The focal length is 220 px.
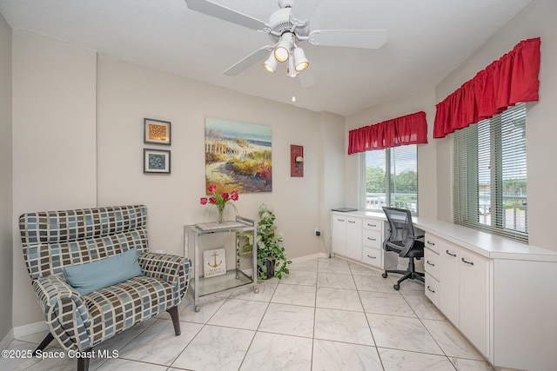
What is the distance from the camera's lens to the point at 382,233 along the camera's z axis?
307cm

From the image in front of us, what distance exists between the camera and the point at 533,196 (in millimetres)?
1584

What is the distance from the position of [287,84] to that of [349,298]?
2.63 metres

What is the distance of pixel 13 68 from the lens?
1807 mm

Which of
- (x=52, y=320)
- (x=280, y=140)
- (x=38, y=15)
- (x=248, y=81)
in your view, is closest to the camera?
(x=52, y=320)

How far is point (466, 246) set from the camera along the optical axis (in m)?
1.71

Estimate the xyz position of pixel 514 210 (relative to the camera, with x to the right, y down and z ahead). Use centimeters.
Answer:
(199, 21, 187)

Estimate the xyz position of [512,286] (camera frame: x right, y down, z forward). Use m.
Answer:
(1.50, 0.65, 1.43)

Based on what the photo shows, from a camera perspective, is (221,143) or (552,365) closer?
(552,365)

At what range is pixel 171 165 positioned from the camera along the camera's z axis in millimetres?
2553

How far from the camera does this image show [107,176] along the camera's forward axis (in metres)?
2.21

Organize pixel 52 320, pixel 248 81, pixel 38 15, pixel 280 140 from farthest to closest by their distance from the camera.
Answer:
1. pixel 280 140
2. pixel 248 81
3. pixel 38 15
4. pixel 52 320

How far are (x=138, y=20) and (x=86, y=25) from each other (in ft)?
1.50

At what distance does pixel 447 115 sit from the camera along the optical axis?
2514 mm

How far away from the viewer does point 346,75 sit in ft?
8.38

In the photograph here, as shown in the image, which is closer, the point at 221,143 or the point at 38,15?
the point at 38,15

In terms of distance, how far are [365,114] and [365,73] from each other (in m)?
1.38

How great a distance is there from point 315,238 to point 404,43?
2.86 m

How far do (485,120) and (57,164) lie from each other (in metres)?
4.01

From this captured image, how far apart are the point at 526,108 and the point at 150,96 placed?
3.36 meters

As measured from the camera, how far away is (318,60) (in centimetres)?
225

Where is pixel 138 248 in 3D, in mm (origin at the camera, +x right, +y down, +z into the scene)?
(-1338, 608, 2129)

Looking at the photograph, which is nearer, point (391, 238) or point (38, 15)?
point (38, 15)
